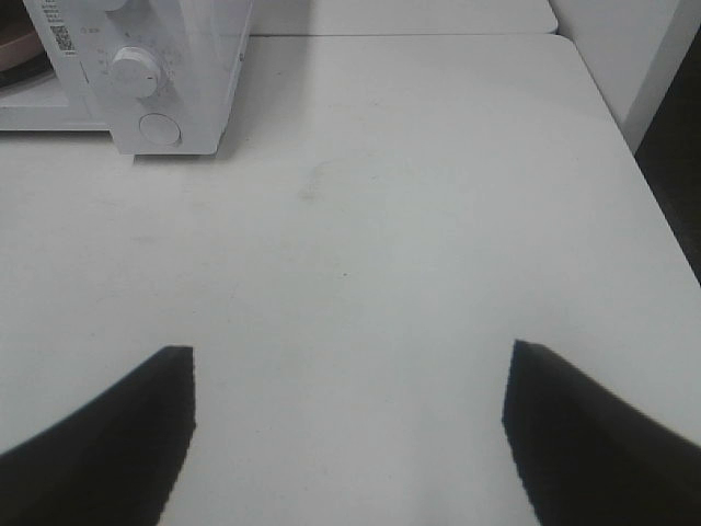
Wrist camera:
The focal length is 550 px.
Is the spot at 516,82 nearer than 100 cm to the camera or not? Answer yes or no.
yes

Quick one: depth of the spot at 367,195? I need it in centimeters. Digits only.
50.2

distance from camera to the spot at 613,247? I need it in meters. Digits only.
0.462

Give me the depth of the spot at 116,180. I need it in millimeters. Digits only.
518

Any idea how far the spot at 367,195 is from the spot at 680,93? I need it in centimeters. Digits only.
33.6

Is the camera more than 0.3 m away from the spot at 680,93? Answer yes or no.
yes

